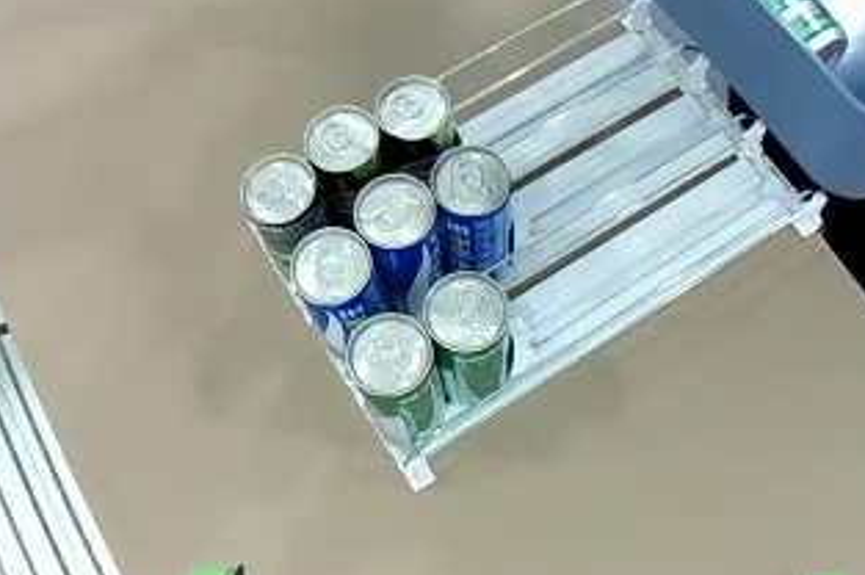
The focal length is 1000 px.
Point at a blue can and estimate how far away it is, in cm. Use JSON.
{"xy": [333, 266], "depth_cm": 60.6}
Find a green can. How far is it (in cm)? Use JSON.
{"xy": [468, 308], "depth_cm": 59.8}
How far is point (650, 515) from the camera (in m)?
0.692
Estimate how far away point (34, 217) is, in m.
0.784
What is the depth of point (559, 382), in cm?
72.5
